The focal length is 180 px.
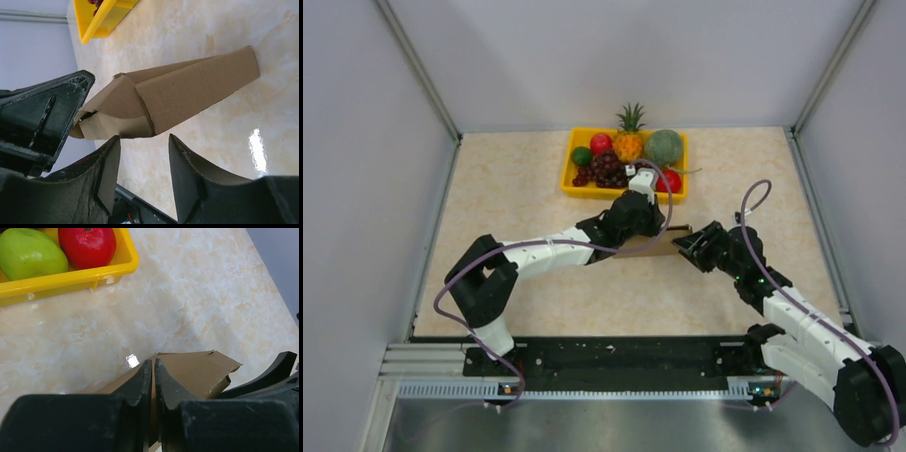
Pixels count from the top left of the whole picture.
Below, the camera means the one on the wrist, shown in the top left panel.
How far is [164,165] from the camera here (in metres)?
0.344

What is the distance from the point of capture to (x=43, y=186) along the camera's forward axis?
0.042m

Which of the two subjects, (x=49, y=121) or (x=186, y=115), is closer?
(x=186, y=115)

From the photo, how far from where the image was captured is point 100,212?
3.29 inches

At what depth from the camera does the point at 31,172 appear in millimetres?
151

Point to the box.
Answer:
(187, 93)

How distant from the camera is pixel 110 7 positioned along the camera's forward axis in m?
0.288

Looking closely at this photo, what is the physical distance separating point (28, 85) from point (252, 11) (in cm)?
82.2

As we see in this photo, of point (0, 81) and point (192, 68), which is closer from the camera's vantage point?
point (192, 68)

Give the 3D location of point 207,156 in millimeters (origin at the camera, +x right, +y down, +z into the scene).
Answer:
(78, 58, 248)

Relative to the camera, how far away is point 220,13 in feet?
0.633

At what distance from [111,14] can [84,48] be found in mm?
367

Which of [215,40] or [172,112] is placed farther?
[215,40]

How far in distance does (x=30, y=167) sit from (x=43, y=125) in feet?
0.126

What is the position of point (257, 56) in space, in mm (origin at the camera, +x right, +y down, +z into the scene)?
(101, -54, 170)

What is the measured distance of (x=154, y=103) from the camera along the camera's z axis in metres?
0.108

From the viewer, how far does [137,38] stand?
1.120 ft

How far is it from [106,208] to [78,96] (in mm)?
97
